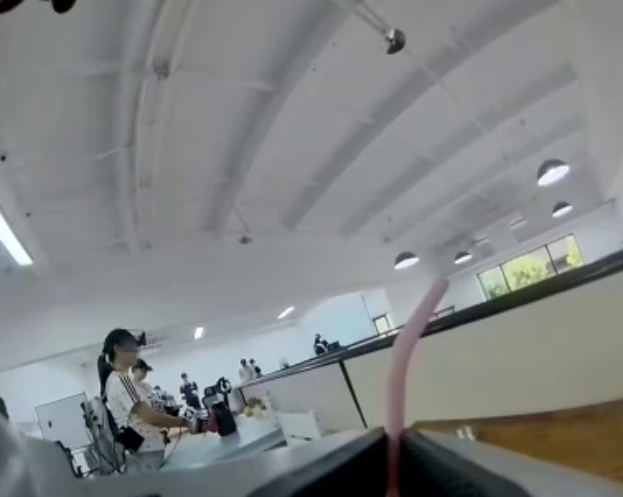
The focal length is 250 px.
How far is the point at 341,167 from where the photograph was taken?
12.777 ft

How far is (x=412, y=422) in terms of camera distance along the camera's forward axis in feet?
2.009

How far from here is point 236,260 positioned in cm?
444.0

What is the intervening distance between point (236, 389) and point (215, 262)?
243.0 cm

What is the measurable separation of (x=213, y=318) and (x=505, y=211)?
238.62 inches

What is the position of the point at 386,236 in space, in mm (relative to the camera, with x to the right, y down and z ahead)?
(1748, -334, 5829)

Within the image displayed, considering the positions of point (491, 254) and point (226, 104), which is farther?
point (491, 254)

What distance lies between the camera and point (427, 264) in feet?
18.595

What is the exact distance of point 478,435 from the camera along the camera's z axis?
0.362 meters

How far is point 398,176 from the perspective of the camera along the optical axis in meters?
4.395

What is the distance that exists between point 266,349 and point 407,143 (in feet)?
14.940

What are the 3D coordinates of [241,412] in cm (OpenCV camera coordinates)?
(-77.3, 150.8, 215.8)

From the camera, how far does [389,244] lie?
577.1 centimetres

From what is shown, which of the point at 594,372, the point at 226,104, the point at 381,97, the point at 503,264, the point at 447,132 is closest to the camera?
the point at 594,372

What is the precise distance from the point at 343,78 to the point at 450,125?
1849mm

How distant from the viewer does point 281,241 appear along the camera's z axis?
193.99 inches

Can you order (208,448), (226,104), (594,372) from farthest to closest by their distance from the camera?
(226,104), (208,448), (594,372)

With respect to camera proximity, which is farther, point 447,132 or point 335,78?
point 447,132

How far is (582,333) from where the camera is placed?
0.267m

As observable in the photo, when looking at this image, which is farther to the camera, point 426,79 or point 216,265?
point 216,265

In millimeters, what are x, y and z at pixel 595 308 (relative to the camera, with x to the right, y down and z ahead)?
(512, 83, 253)

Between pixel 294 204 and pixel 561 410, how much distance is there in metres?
4.640

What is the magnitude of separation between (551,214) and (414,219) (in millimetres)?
3066
